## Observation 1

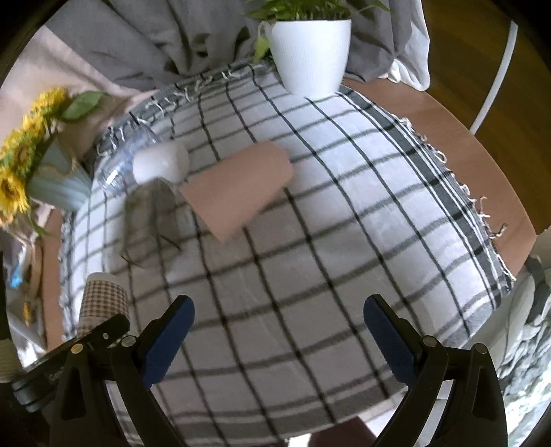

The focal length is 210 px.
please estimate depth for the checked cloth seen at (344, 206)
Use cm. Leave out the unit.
22.9
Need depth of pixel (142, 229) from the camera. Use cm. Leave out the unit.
19.2
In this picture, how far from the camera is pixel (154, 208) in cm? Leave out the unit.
20.2
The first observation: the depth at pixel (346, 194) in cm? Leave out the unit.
23.4
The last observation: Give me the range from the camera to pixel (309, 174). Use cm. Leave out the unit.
25.1
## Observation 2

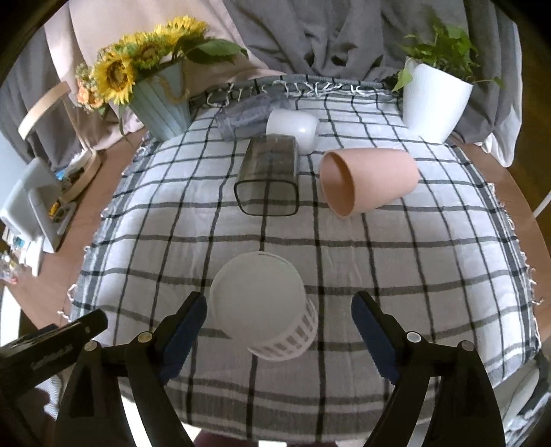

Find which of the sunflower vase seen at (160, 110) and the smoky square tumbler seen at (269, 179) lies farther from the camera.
sunflower vase
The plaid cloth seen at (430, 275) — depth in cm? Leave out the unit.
18.4
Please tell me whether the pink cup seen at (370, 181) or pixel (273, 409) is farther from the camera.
pink cup seen at (370, 181)
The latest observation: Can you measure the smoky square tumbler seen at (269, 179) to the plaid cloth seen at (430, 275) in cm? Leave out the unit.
20.1
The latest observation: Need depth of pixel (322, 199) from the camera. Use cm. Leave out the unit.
25.2
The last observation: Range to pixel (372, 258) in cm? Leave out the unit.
20.4
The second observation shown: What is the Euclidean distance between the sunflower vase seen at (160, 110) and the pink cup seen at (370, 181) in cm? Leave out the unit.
40.1
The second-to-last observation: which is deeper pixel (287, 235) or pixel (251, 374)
pixel (287, 235)
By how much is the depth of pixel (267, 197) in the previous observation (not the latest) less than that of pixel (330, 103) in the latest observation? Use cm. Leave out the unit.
18.2
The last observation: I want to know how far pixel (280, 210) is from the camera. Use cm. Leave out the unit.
24.7
